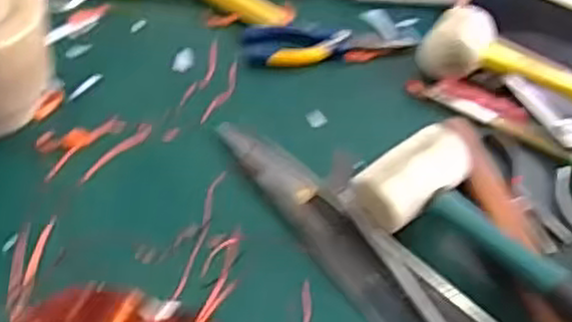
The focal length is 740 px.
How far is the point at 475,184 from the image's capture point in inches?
20.44

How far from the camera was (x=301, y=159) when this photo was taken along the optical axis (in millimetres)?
562

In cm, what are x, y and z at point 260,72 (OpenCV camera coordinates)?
(-2.1, -7.5, 63.7)

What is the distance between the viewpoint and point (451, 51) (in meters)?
0.616

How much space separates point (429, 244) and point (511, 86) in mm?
181

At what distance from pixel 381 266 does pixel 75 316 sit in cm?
25.1

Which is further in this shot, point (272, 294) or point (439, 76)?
point (439, 76)

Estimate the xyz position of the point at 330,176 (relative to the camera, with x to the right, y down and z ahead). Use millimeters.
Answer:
(32, 11, 539)

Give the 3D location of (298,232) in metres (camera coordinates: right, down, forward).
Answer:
(0.008, 0.048, 0.497)

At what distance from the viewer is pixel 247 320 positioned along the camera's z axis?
17.55 inches

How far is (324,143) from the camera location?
0.578 m

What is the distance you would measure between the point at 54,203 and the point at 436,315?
0.251 m

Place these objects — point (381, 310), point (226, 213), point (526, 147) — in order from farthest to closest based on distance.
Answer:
point (526, 147)
point (226, 213)
point (381, 310)

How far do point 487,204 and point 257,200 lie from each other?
16.0 cm

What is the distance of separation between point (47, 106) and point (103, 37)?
10.3cm

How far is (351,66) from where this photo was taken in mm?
651

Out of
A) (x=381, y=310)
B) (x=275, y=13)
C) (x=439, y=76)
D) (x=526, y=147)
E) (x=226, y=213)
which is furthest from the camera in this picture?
(x=275, y=13)

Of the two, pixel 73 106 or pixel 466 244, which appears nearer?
pixel 466 244

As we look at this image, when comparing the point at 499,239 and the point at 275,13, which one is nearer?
the point at 499,239

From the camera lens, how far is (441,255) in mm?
491

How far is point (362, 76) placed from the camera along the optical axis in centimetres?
64.4

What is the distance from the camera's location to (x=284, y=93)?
62.3cm

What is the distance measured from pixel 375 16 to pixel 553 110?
20.2cm
